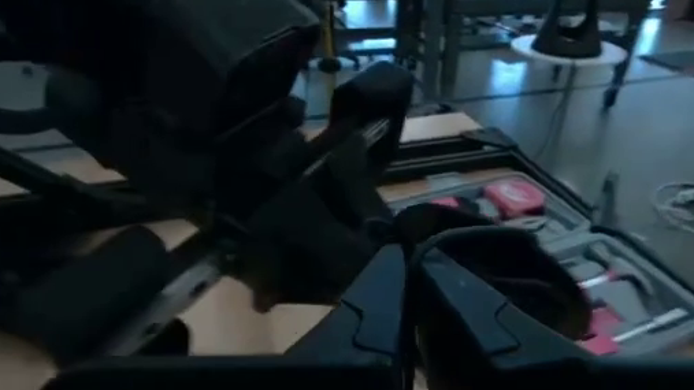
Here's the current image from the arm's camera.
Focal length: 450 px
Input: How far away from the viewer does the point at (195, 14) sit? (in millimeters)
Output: roughly 137 mm
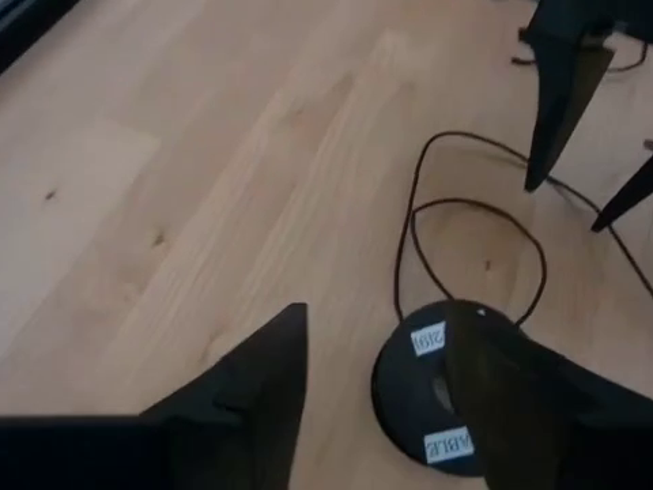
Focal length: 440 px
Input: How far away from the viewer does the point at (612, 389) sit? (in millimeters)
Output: roughly 64 mm
